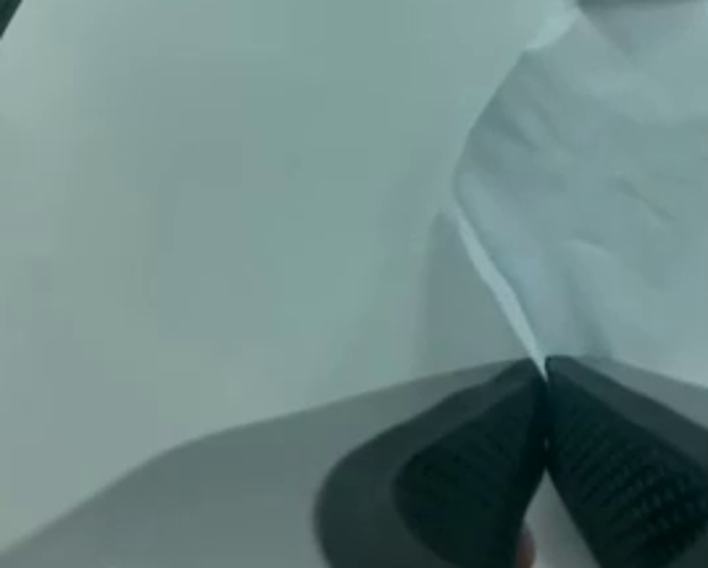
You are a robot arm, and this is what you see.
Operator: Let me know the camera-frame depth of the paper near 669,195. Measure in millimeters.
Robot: Looks like 95 millimeters.
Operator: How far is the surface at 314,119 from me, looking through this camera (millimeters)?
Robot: Its depth is about 121 millimeters.
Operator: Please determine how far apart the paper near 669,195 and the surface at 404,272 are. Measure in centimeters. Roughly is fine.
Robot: The distance is about 9 centimeters.
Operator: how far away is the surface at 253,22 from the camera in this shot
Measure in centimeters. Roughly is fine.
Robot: The camera is 13 centimeters from the surface at 253,22.
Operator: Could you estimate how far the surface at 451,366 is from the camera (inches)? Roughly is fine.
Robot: Estimated at 5 inches.
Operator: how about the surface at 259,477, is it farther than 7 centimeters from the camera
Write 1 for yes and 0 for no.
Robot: 1
